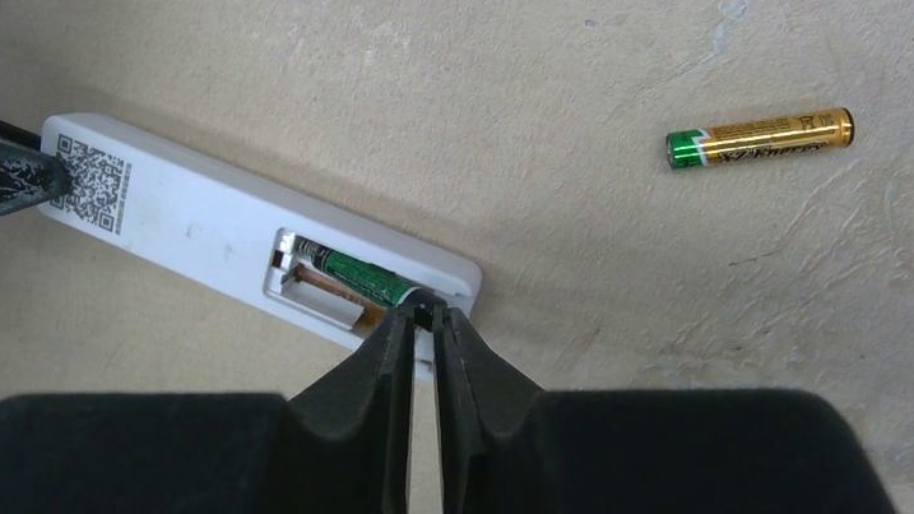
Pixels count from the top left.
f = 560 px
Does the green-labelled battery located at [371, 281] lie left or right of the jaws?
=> left
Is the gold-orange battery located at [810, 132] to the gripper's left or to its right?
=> right
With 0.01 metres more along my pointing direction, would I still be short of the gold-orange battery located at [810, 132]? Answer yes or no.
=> yes
